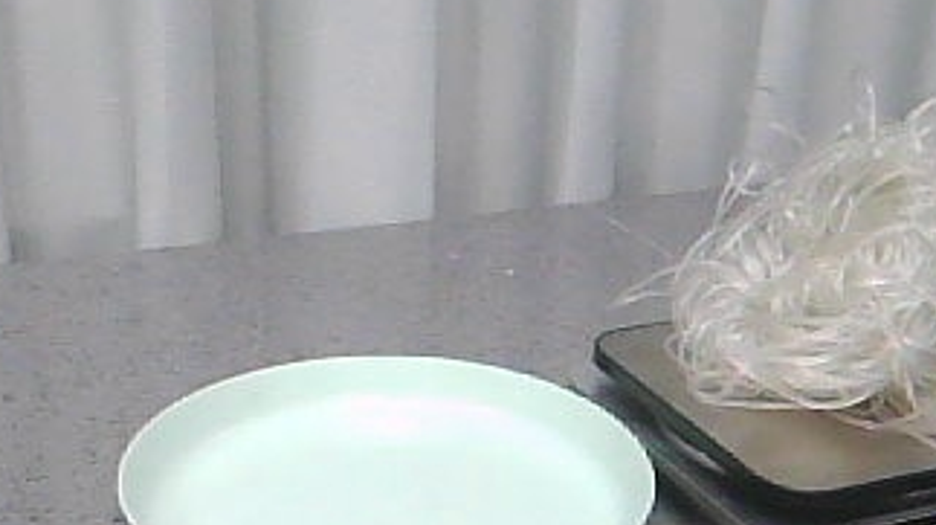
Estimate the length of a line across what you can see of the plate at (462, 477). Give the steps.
Real span ~ 18.0 cm
Edges: (119, 472), (648, 515)
Span in pixels = sqrt((648 - 119)**2 + (515 - 472)**2) = 531 px
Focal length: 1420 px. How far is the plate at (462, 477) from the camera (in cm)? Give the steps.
Depth = focal length * real span / span in pixels = 1420 * 18.0 / 531 = 48.1 cm
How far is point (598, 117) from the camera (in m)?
0.844
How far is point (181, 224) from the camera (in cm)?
76.4
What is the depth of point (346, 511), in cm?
49.4
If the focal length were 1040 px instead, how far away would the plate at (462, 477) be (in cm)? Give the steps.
Depth = focal length * real span / span in pixels = 1040 * 18.0 / 531 = 35.3 cm
